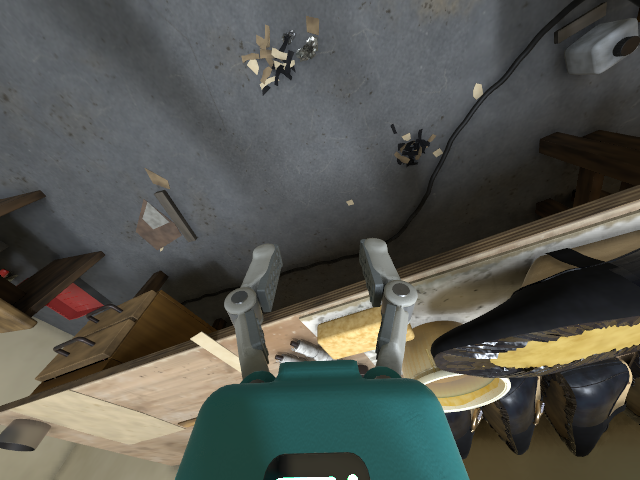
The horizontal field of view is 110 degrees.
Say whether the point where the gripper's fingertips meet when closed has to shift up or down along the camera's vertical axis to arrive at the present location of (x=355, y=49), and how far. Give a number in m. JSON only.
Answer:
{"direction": "up", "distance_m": 0.465}

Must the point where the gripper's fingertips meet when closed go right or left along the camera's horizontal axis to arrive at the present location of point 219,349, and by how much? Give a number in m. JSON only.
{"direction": "left", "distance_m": 0.150}

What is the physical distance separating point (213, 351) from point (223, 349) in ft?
0.057

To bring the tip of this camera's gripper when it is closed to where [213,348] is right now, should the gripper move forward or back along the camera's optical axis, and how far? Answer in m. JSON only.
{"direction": "forward", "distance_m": 0.214}

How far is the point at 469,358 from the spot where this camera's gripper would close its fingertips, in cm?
17.3

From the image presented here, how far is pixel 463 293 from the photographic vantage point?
0.262 metres

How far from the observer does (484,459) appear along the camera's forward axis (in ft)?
1.577

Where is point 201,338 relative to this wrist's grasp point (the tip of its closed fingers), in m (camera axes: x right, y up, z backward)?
(-0.168, -0.128, -0.198)

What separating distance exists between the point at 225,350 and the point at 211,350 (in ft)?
0.069

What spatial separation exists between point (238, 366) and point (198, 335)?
9.8cm

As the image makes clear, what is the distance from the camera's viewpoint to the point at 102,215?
0.793m

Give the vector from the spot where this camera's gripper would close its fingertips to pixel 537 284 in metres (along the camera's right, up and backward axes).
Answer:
(0.187, -0.027, -0.074)

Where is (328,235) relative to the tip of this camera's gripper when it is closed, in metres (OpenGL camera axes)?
(0.032, 0.029, -0.730)

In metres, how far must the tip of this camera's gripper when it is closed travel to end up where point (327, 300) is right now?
0.173

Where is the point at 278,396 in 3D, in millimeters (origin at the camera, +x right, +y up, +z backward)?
(-10, -36, -52)

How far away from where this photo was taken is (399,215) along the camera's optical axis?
31.53 inches

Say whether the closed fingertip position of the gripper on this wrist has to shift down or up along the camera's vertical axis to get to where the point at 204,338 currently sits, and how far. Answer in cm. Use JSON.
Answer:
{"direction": "down", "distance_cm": 12.8}

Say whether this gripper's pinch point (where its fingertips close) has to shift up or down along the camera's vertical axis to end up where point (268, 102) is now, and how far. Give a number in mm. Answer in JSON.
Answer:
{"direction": "up", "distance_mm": 376}

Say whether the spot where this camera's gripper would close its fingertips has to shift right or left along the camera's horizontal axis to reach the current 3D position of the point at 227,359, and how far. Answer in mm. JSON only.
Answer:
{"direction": "left", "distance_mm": 145}

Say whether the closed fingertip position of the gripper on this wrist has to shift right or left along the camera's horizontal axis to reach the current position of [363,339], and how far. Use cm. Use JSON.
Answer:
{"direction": "right", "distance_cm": 5.1}
